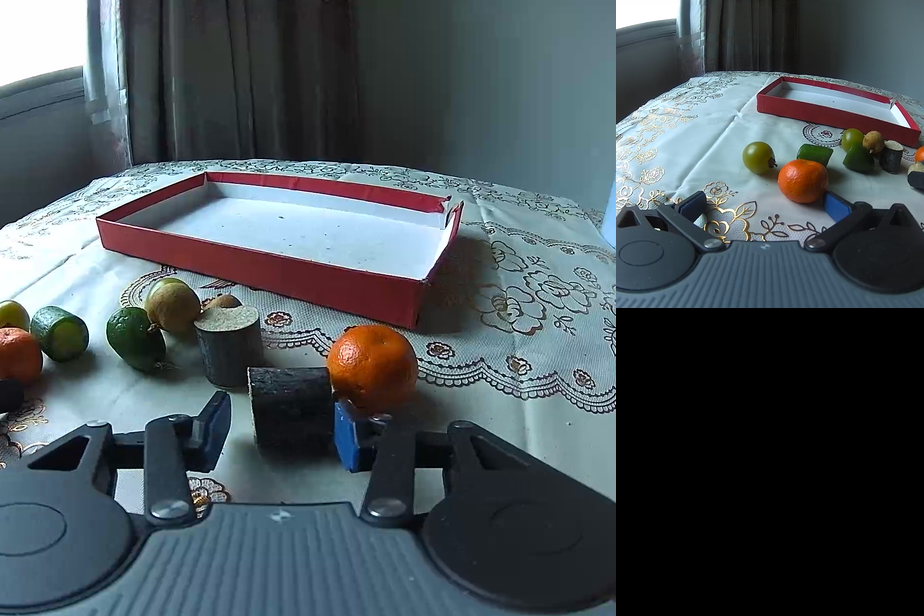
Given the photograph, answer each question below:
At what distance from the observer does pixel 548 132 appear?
0.803 m

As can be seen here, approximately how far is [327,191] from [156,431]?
35.6cm

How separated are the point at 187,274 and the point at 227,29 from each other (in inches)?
32.74

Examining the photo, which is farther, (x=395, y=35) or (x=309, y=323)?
(x=395, y=35)

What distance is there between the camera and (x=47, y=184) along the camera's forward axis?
29.15 inches

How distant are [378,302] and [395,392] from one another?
0.080m

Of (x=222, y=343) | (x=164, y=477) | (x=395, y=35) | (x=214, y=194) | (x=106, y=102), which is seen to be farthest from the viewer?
(x=395, y=35)

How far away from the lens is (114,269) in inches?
11.89

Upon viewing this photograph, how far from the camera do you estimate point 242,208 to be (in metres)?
0.413

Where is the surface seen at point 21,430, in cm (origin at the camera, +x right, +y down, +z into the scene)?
(-14.4, 6.3, 13.8)

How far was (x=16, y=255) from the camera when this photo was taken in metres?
0.348

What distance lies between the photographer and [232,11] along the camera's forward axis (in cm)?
72.4

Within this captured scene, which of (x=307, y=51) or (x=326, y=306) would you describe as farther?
(x=307, y=51)

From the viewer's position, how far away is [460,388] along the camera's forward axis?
0.613 feet

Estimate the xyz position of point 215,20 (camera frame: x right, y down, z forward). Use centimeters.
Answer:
(-21.7, -73.6, 70.8)

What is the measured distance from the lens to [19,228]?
429mm

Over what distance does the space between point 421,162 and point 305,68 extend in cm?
50.2

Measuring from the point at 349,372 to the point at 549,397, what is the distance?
0.409ft

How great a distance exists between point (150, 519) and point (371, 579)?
38 mm

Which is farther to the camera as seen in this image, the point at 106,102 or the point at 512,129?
the point at 512,129

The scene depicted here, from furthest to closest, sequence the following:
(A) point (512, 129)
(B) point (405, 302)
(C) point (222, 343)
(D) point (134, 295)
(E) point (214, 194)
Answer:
(A) point (512, 129)
(E) point (214, 194)
(D) point (134, 295)
(B) point (405, 302)
(C) point (222, 343)

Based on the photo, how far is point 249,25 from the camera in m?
0.771

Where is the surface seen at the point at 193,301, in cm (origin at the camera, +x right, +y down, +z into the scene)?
(-6.1, -0.4, 19.3)
